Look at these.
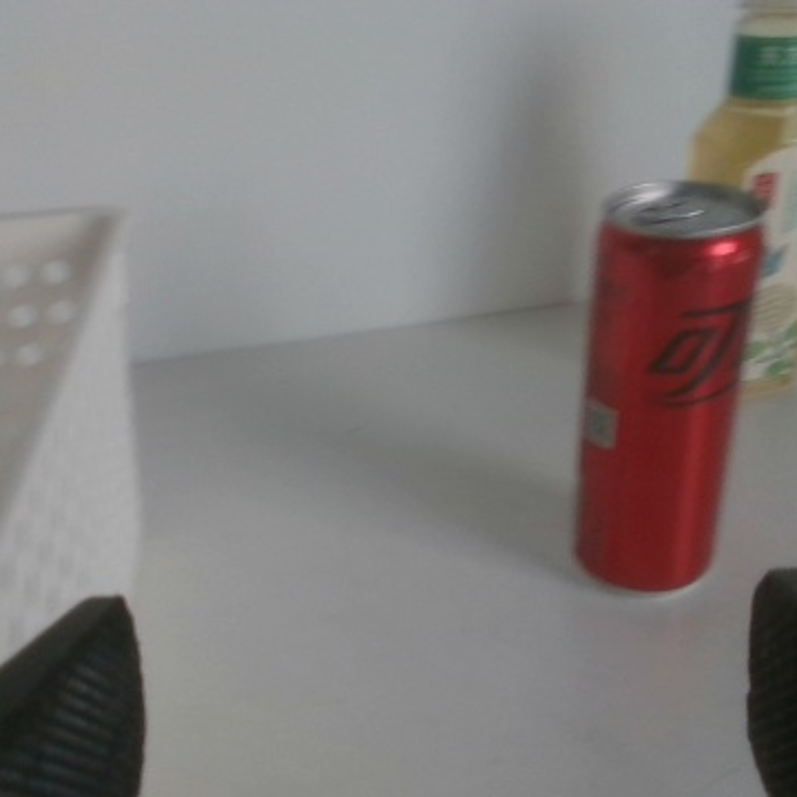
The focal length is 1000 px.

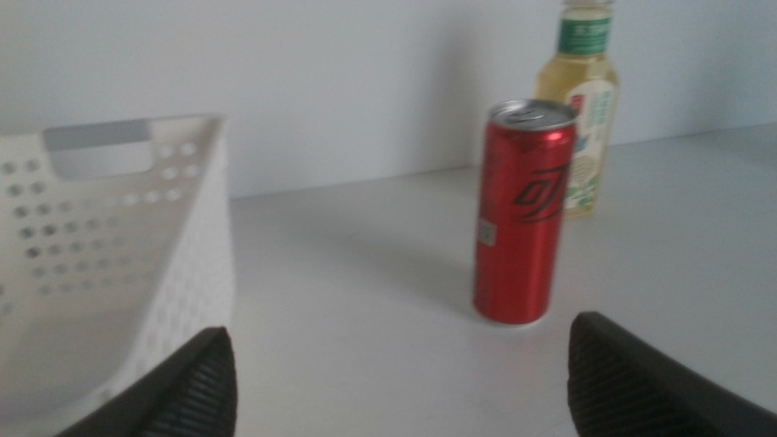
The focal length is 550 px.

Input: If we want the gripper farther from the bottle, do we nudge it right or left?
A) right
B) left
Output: B) left
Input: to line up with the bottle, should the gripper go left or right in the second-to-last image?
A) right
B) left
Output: A) right
